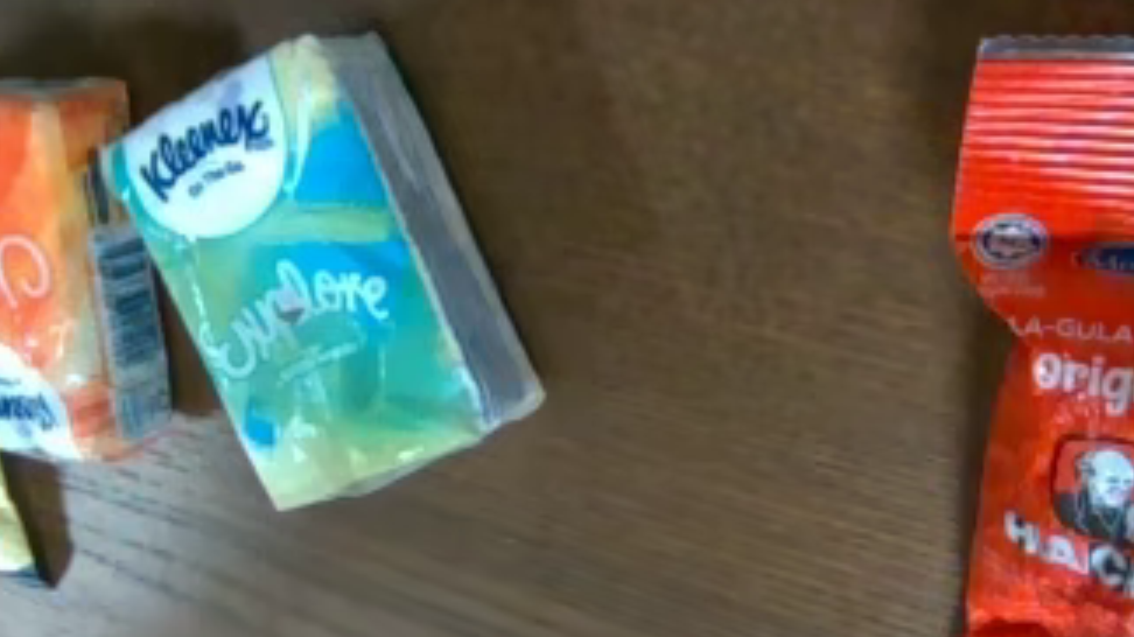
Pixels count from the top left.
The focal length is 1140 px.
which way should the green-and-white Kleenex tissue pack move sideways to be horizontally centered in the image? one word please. right
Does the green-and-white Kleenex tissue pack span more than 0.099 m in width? No.
